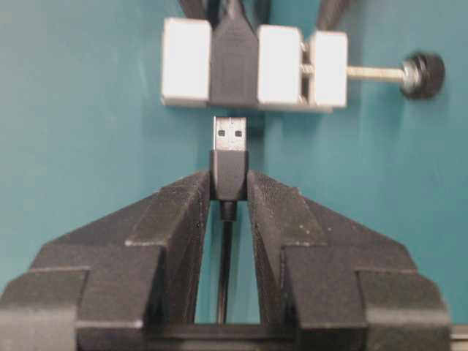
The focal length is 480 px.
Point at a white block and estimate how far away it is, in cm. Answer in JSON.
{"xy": [186, 36], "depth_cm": 16.1}
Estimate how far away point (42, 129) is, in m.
0.171
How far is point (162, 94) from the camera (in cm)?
16.2
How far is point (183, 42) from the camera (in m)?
0.161
